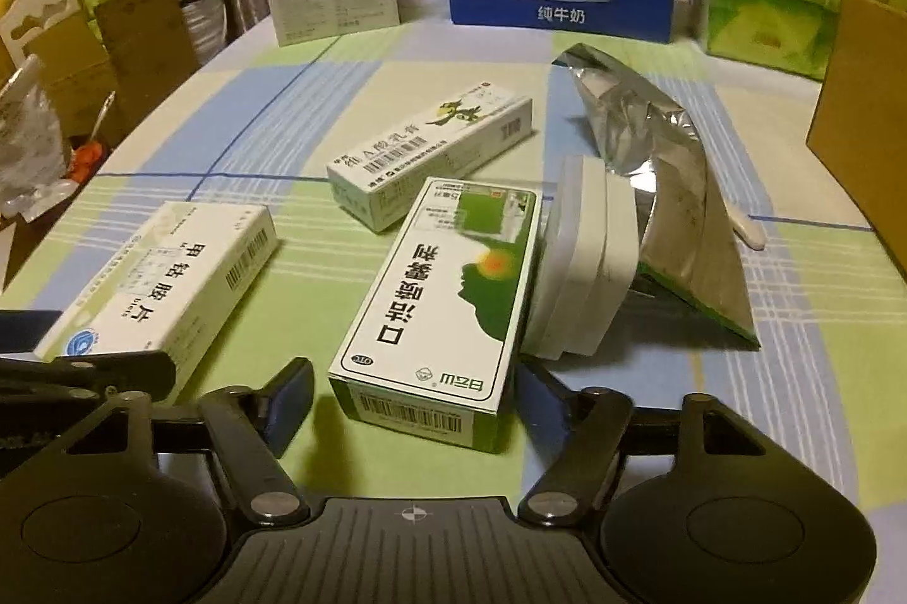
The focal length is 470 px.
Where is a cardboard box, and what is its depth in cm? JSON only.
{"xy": [422, 358], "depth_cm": 14.5}
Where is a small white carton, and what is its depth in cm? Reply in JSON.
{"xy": [167, 292], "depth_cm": 18.0}
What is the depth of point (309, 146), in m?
0.301
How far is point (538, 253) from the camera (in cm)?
19.3
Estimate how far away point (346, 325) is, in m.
0.197
